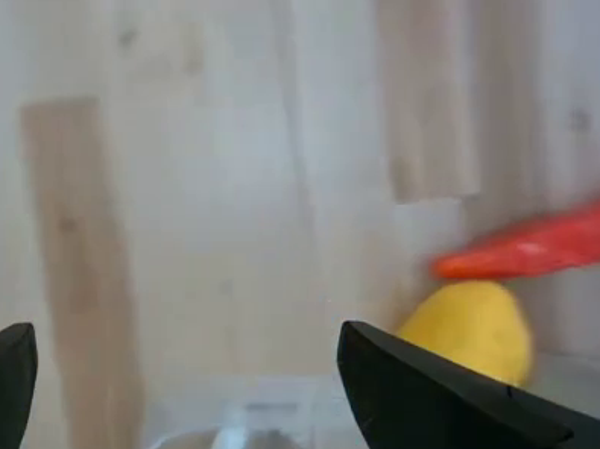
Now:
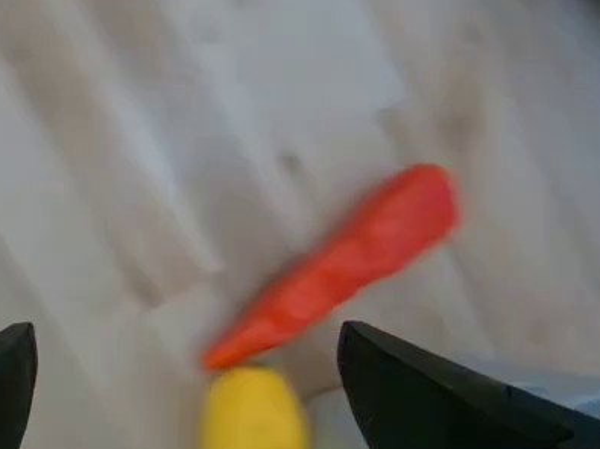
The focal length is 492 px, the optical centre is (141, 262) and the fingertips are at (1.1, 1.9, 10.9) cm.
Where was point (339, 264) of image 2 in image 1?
[598, 228]
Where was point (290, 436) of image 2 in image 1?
[519, 352]
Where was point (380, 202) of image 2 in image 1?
out of view
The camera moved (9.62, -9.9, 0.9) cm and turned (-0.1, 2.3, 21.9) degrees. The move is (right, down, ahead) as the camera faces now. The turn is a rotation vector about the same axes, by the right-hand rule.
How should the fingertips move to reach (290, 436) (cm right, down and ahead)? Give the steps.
Match in image 1: (519, 352)
Lens distortion: small
Corrected for the turn = (519, 352) rotated by (0.1, -2.3, -21.9) degrees = (495, 209)
Shift in y = 209 − 436 = -227 px
Pixels from centre = 209 − 262 = -53 px
Depth = (focal length × move down − pixels from centre × move ahead) ÷ shift = (492 × (-9.9) − (-53) × 0.9) ÷ (-227) = (-4870.8 − (-47.7)) ÷ (-227) = -4823.1 ÷ (-227) = 21.2 cm
Right of the camera = (x − centre x) × depth ÷ focal length = (290 − 141) × 21.2 ÷ 492 = 6.4 cm
Down from the camera = (y − centre y) × depth ÷ focal length = (436 − 262) × 21.2 ÷ 492 = 7.5 cm
From the fingertips = (right, down, depth) − fingertips = (6.4, 7.5, 21.2) − (1.1, 1.9, 10.9) = (5.3, 5.6, 10.3) cm
Between the fingers? no
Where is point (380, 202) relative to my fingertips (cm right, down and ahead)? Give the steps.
Match in image 1: out of view, so can't triangulate
Estimated depth ≈ 22.5 cm
Right of the camera = (x − centre x) × depth ÷ focal length = (380 − 141) × 22.5 ÷ 492 = 10.9 cm
Down from the camera = (y − centre y) × depth ÷ focal length = (202 − 262) × 22.5 ÷ 492 = -2.7 cm
From the fingertips = (right, down, depth) − fingertips = (10.9, -2.7, 22.5) − (1.1, 1.9, 10.9) = (9.8, -4.6, 11.6) cm
Between the fingers? no
